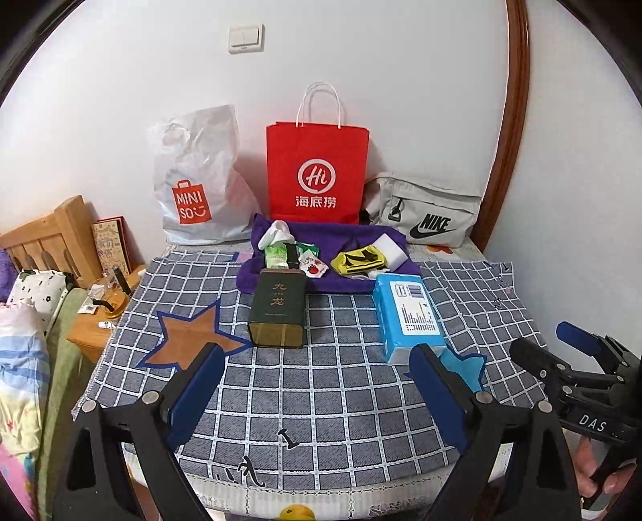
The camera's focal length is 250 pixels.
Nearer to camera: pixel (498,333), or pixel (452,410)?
pixel (452,410)
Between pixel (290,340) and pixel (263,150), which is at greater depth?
pixel (263,150)
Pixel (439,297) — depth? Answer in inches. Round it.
18 in
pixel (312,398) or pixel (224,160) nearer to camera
pixel (312,398)
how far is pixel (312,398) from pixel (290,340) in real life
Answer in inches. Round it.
4 in
